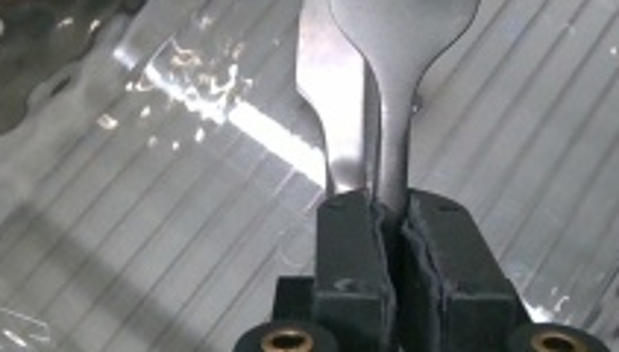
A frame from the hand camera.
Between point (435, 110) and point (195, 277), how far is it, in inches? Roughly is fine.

That's roughly 3 inches.

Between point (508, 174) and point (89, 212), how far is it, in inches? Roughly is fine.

That's roughly 5 inches.

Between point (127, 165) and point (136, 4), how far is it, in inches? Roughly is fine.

That's roughly 2 inches.

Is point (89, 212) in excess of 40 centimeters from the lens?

no

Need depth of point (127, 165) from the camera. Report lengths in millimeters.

Maybe 189 millimeters.

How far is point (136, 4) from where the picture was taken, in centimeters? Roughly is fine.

19 centimeters, roughly.

